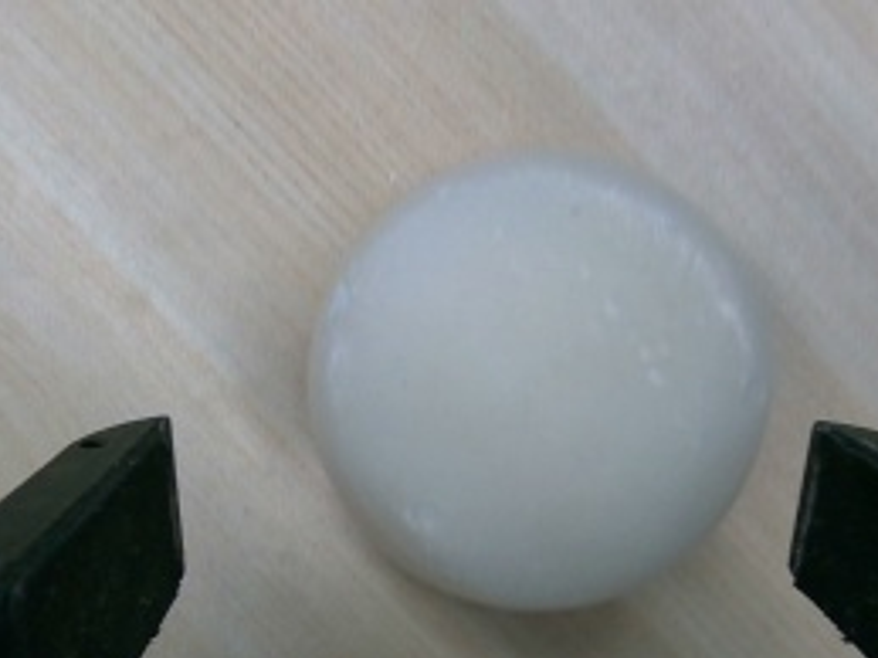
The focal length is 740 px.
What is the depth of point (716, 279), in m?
0.099
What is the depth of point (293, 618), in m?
0.141
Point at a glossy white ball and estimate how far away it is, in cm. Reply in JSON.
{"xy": [540, 381], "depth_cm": 10.0}
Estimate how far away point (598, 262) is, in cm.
9.8
